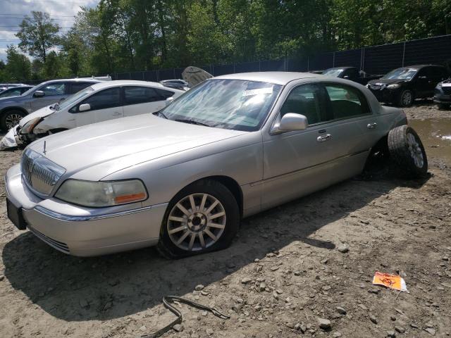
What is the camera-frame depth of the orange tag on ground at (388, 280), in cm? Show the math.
Opposite edges: (373, 276), (406, 284)
Actual span across the view ≈ 26.0 cm
Span in the image = √((406 − 373)² + (284 − 276)²) = 34 px
Focal length ≈ 380 px
Depth = focal length × actual span / span in the image = 380 × 26.0 / 34 = 290.6 cm
